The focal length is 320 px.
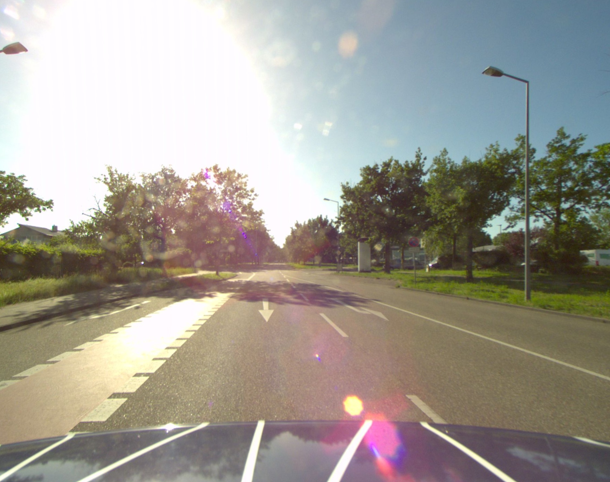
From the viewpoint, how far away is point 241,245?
249ft

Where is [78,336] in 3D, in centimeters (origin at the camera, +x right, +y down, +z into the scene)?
(-543, 228, 676)

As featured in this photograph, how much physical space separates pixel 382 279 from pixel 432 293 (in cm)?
1048

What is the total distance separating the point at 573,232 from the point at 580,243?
6.50 feet

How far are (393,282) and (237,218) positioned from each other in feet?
51.3

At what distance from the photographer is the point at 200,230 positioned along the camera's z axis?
25544mm

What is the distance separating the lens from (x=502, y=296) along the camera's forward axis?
14707 millimetres

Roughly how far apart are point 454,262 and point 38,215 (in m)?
36.4

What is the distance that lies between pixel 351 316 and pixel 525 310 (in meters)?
6.48

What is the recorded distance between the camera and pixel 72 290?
14.2 metres

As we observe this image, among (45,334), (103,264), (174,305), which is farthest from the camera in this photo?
(103,264)

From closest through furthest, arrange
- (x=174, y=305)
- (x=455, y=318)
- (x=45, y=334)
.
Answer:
(x=45, y=334) < (x=455, y=318) < (x=174, y=305)

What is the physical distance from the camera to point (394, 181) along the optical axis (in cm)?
3152

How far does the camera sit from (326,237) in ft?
206

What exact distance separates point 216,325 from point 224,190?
25328mm

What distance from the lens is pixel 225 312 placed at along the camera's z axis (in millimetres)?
10336

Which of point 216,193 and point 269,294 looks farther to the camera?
point 216,193

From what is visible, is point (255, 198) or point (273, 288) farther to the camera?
point (255, 198)

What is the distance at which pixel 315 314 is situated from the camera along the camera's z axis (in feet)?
33.0

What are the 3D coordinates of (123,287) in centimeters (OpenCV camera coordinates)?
(-1136, 288, 1814)

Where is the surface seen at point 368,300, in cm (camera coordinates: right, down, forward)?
(259, 258, 1395)

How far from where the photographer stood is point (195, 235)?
88.2 ft
